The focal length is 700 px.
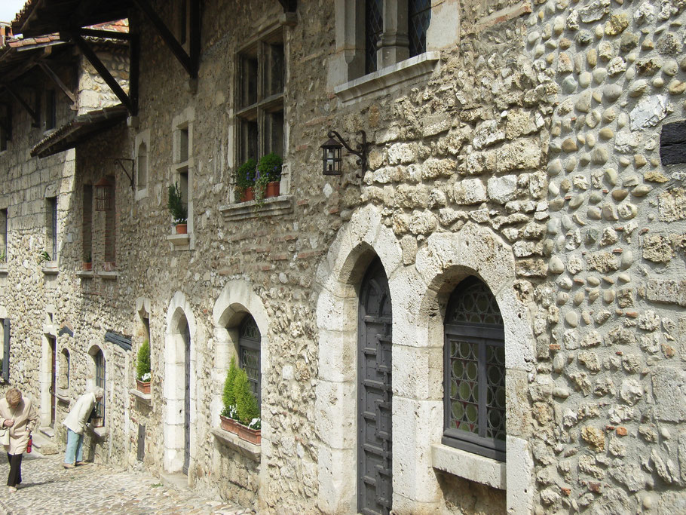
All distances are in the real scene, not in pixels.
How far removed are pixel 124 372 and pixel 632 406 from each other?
8.74 meters

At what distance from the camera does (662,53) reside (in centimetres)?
320

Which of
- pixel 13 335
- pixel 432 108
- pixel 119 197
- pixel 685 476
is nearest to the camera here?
pixel 685 476

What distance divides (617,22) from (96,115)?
840 cm

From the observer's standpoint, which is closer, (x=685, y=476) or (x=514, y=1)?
(x=685, y=476)

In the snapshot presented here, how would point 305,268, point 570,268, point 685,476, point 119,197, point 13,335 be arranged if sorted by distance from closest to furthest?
point 685,476, point 570,268, point 305,268, point 119,197, point 13,335

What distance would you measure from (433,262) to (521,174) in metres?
0.85

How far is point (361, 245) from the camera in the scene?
517 centimetres

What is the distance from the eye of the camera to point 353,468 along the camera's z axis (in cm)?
537

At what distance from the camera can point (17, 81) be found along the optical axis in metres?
14.6

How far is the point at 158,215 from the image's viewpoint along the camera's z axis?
30.5 feet

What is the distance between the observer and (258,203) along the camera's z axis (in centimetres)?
641

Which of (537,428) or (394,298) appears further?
(394,298)

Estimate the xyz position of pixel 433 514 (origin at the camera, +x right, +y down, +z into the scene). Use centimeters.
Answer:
(59, 166, 451)

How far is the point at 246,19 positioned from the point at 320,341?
11.4ft

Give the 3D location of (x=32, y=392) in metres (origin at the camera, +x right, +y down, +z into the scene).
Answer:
(-6.71, 2.91, 15.03)

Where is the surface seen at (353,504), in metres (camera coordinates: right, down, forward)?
(0.08, 1.90, 5.38)

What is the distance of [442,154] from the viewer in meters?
4.43

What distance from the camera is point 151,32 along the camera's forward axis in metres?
9.65

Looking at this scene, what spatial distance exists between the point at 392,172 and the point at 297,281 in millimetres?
1562

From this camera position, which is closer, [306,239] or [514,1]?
[514,1]

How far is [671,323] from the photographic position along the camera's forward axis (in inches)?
123

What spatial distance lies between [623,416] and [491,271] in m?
1.08
